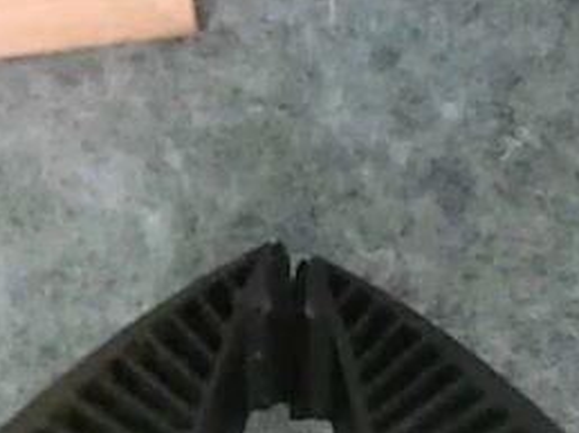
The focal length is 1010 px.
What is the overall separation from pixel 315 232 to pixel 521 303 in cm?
3.0

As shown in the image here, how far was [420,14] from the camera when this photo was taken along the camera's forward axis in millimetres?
129

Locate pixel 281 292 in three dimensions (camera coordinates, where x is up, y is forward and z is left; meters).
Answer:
(-0.009, 0.121, 0.001)

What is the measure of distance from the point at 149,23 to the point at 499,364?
65 mm

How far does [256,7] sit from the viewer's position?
128mm

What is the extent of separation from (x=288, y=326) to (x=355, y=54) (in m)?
0.036

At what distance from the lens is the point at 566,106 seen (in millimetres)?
132

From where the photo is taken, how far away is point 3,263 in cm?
13.1

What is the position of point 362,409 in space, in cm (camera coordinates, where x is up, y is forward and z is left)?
(-1.9, 10.4, -0.7)

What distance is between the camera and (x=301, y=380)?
0.118 m

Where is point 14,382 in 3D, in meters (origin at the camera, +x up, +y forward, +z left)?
(-0.021, 0.133, 0.034)

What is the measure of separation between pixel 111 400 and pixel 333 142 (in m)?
0.046

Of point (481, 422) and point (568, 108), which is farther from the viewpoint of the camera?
point (568, 108)

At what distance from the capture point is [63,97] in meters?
0.128

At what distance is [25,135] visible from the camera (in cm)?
12.8

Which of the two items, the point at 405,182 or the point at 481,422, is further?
the point at 405,182

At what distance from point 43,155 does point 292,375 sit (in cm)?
4.2

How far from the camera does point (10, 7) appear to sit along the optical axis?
118 mm

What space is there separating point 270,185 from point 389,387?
0.114 feet

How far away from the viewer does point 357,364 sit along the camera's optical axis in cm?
11.0
